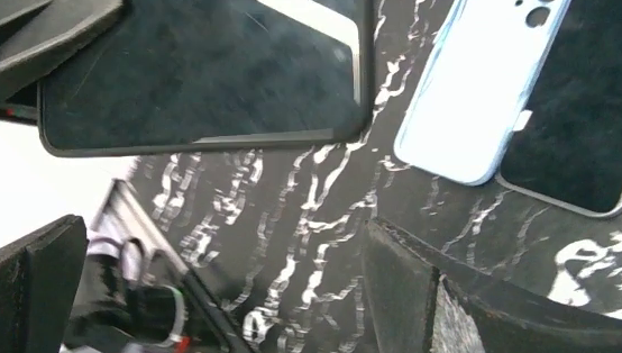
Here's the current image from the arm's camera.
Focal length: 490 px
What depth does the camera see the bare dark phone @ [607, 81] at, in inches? Close to 11.7 inches.
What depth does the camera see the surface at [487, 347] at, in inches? Close to 3.1 inches.
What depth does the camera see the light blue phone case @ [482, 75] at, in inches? Close to 13.8 inches.
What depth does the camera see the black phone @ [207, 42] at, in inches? Close to 6.8 inches.
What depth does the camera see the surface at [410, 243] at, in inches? Close to 4.8 inches.
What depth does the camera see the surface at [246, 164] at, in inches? Close to 20.4 inches.
